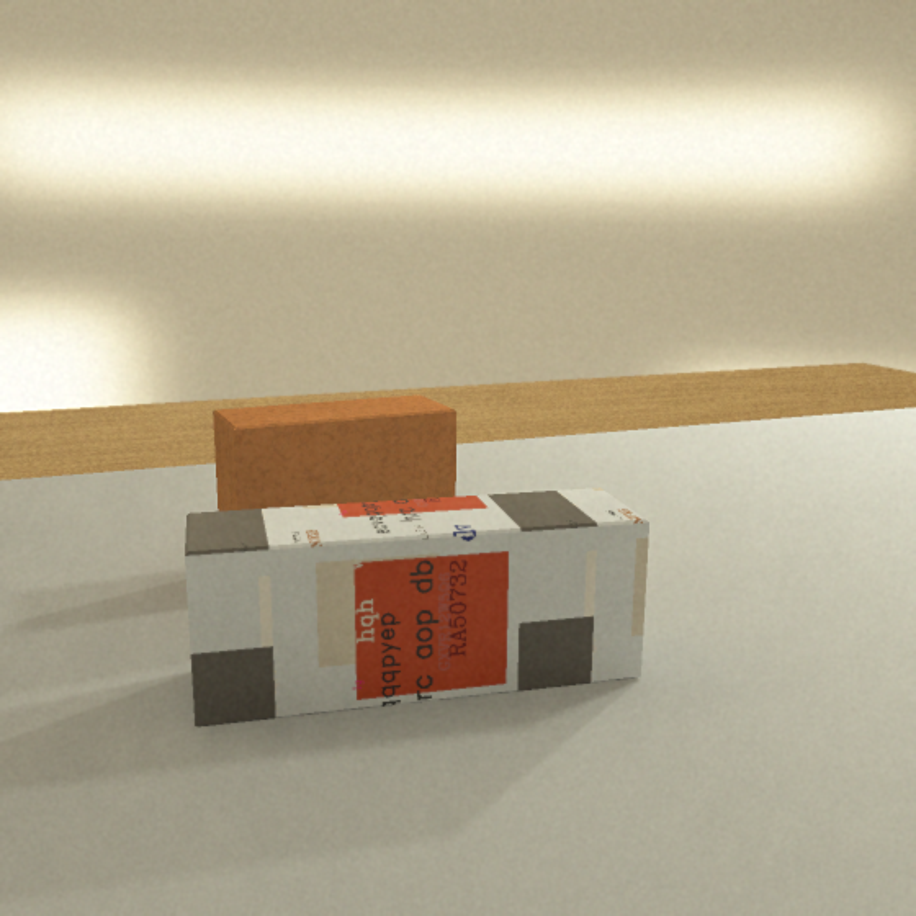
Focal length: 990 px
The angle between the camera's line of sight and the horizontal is 14 deg.
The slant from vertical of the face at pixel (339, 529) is 90 deg.
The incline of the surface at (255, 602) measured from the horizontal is 90 deg.
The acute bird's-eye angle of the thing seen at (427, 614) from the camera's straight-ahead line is 76 deg.
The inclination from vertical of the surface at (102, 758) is 90 deg.
